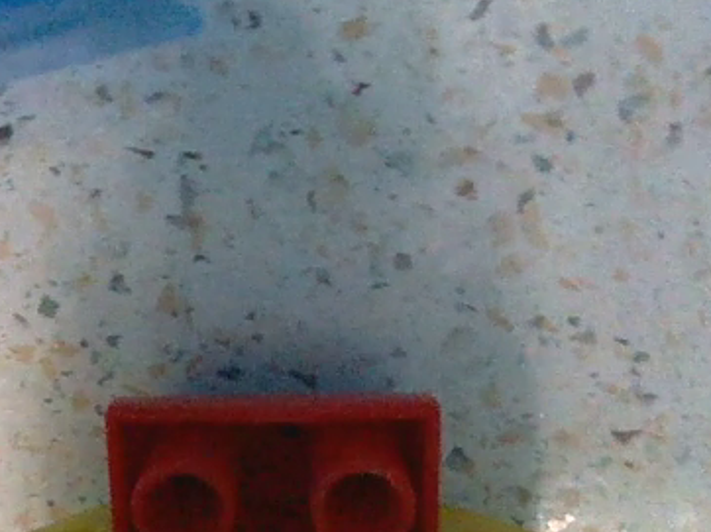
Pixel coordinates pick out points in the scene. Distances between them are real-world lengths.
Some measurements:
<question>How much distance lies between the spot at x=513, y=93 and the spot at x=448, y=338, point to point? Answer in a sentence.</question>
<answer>From the spot at x=513, y=93 to the spot at x=448, y=338 it is 28 millimetres.</answer>
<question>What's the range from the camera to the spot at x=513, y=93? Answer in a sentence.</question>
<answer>Along the camera's viewing axis, the spot at x=513, y=93 is 86 millimetres out.</answer>
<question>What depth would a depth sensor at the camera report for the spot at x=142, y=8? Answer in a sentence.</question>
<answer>The spot at x=142, y=8 has a depth from the camera of 80 millimetres.</answer>
